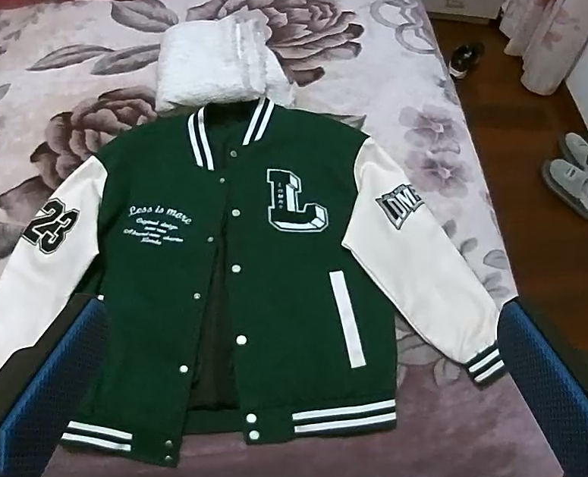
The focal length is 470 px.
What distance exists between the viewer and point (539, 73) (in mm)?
1599

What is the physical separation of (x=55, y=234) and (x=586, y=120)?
181.4 centimetres

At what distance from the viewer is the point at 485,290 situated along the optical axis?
801 millimetres

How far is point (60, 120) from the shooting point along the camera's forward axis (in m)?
0.910

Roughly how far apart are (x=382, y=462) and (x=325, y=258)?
0.368 meters

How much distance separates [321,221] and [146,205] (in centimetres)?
32.1

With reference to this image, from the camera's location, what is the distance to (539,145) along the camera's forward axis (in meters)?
1.575

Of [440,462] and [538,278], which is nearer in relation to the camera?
[440,462]

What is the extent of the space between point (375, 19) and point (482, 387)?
3.021 feet

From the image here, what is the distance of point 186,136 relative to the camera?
35.34 inches

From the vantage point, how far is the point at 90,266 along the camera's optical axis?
30.06 inches

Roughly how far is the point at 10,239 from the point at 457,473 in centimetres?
91.5

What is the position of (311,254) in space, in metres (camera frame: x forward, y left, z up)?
(0.816, -0.030, -0.028)

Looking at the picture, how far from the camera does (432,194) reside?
90.0 centimetres

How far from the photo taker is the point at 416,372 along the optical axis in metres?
0.743

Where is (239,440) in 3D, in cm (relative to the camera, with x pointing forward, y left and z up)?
(68.1, 8.5, -31.7)

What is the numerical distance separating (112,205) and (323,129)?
441 millimetres

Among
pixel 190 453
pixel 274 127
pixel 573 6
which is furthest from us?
pixel 573 6

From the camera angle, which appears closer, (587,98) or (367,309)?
(367,309)

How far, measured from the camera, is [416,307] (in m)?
0.780

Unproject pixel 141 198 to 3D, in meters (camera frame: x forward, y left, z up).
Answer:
(0.838, 0.284, 0.070)

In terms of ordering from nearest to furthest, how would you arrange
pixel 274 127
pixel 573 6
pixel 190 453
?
pixel 190 453, pixel 274 127, pixel 573 6

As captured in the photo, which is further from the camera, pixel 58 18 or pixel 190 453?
pixel 58 18
